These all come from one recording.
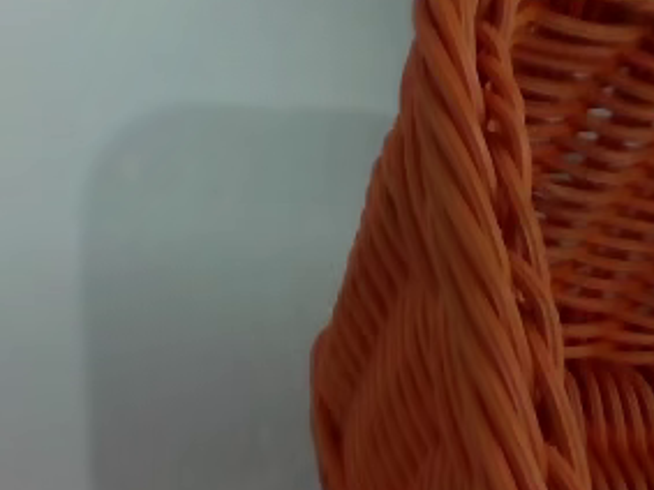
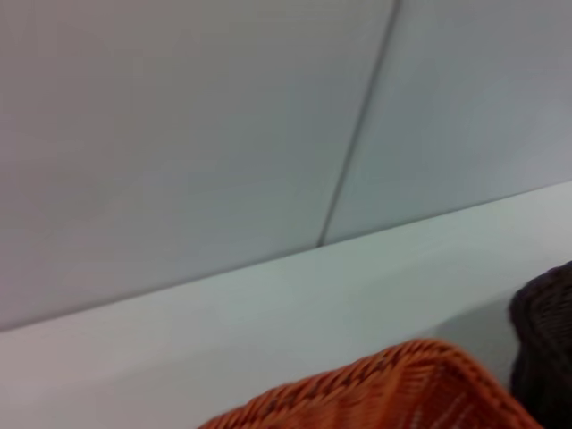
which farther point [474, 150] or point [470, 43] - Point [474, 150]
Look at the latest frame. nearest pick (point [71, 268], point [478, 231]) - Point [71, 268]
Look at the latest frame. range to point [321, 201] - 0.490 metres
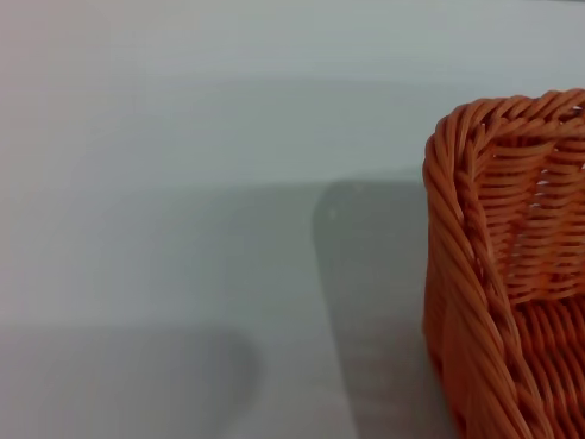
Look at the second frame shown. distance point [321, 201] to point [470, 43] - 0.179 metres
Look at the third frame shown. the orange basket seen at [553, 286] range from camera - 0.304 metres
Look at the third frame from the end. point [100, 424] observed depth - 0.299 metres
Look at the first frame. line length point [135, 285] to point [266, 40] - 0.084 metres
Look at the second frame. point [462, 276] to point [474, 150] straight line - 0.133 metres
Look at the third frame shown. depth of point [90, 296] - 0.267 metres
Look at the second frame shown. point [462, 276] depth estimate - 0.547 metres
